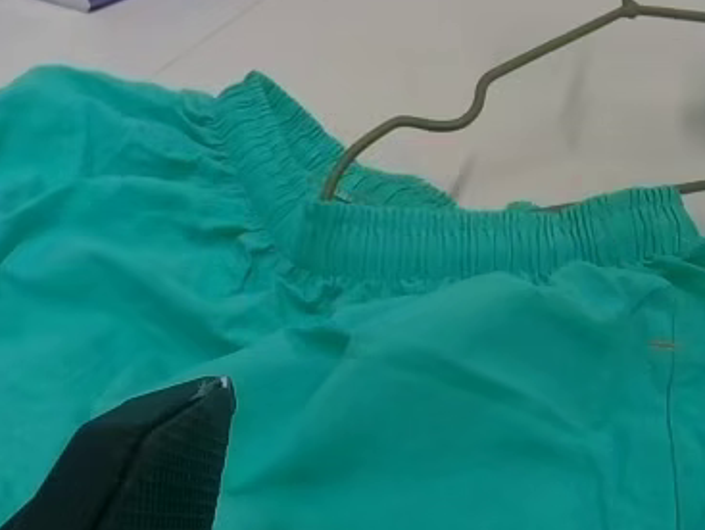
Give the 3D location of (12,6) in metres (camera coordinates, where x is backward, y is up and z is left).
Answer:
(-0.540, 0.171, 0.225)

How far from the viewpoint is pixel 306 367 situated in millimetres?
203

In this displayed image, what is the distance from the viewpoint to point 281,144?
32.8 cm

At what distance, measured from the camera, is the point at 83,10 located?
52.5 cm

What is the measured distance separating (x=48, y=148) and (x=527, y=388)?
0.240 meters

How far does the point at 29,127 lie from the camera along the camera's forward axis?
0.345 m

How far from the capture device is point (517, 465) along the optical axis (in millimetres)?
177

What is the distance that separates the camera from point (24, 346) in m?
0.240

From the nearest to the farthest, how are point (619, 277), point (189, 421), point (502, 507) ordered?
point (189, 421), point (502, 507), point (619, 277)

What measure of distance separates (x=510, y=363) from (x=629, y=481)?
0.136ft

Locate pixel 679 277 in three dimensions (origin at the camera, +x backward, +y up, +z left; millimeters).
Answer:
(-222, -4, -99)

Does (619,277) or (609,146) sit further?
(609,146)

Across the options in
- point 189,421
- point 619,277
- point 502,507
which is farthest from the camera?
point 619,277

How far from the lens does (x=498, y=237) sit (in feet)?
0.832

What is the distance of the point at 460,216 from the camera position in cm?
26.2

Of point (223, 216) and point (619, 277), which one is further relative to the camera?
point (223, 216)

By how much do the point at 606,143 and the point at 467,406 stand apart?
0.185m

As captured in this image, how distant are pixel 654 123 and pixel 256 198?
18.2cm

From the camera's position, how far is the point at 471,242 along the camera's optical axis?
0.833 feet

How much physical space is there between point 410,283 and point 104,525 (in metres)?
0.189

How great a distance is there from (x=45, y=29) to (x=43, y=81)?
163mm

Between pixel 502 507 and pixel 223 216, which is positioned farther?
pixel 223 216

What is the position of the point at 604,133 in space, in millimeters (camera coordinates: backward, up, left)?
(-332, 59, -112)
